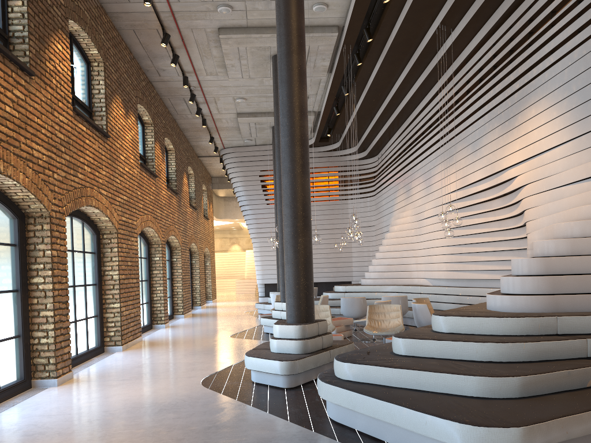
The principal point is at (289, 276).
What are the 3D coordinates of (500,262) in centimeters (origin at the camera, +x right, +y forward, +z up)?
(396, 958, 26)

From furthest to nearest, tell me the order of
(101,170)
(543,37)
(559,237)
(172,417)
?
1. (101,170)
2. (543,37)
3. (559,237)
4. (172,417)

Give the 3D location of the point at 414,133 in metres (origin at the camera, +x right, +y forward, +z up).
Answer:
(3.29, 13.36, 3.76)

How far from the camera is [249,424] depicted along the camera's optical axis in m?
4.64

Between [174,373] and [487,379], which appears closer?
[487,379]

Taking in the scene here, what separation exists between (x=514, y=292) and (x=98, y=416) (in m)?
4.31

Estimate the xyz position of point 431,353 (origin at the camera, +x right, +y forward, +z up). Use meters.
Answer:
(1.28, 4.57, -0.69)

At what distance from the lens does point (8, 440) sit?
4.42 metres

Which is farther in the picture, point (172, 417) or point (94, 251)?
point (94, 251)

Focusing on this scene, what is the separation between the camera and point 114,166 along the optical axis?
9.34 metres

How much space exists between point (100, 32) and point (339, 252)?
1186cm

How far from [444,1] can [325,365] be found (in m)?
6.37

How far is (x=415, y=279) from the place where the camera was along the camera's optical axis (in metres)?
12.9

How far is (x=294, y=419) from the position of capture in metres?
4.76

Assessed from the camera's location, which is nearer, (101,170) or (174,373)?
(174,373)

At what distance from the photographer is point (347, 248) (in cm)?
1891

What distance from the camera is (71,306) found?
26.5ft

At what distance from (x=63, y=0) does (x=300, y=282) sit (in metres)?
5.27

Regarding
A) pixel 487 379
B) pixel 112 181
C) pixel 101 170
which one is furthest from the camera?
pixel 112 181

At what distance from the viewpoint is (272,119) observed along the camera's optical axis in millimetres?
15470

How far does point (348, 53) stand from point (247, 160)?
8968 mm

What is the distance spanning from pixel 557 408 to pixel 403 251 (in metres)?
9.96

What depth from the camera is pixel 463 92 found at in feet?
32.2
